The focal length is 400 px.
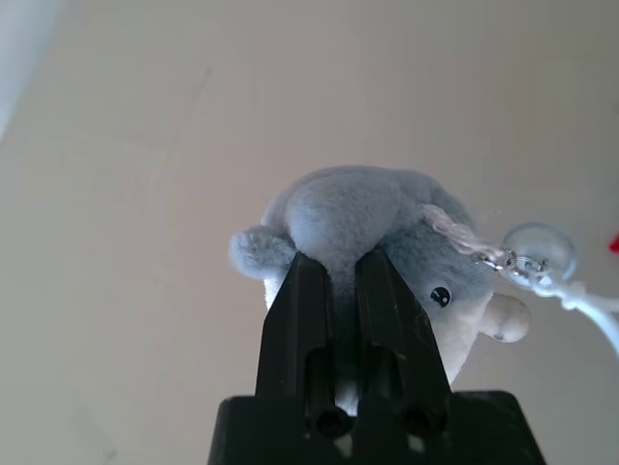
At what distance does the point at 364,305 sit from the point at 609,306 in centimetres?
10.7

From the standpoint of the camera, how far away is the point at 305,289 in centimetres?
10.0

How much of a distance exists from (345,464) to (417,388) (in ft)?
0.07

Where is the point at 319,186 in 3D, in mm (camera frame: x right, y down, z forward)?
(3, -14, 123)

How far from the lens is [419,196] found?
12.6cm

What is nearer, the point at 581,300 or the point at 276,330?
the point at 276,330

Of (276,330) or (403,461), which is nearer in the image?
(403,461)

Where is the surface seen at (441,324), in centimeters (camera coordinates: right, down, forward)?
(3.8, 2.7, 11.5)

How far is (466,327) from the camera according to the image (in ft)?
0.38

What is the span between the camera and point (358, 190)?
0.12m

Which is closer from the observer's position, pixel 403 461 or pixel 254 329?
pixel 403 461

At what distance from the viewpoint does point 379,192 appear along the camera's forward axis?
0.398ft

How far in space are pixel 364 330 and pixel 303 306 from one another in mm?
15

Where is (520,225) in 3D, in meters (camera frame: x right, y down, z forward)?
(0.089, -0.003, 0.167)

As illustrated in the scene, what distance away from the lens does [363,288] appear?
9.9 centimetres

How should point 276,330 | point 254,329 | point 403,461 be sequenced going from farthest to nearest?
point 254,329 → point 276,330 → point 403,461

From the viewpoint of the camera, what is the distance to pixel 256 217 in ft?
0.85

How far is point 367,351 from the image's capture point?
0.273ft

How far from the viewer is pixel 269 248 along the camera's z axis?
0.12 m

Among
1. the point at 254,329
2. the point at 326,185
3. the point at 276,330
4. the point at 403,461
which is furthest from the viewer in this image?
the point at 254,329

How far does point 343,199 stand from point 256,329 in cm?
13.6

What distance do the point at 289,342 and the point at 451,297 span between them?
5.6cm
